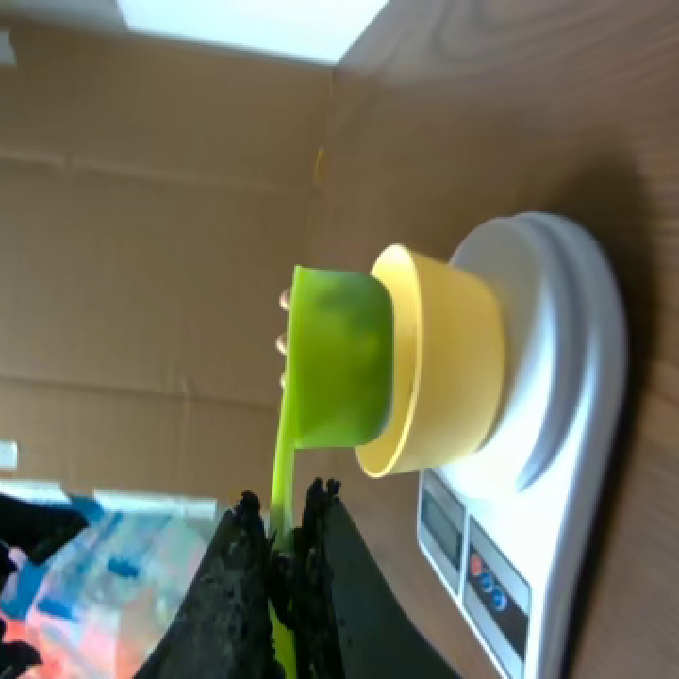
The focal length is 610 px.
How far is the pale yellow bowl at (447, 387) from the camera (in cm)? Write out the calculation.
Actual size ≈ 9.5 cm
Opposite edges: (426, 467), (443, 264)
Size in pixels = √((443 − 426)² + (467 − 264)²) = 204 px
Distance = focal length × actual size / size in pixels = 610 × 9.5 / 204 = 28.4 cm
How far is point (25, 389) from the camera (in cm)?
109.4
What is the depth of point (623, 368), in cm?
24.5
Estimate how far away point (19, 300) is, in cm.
106.1
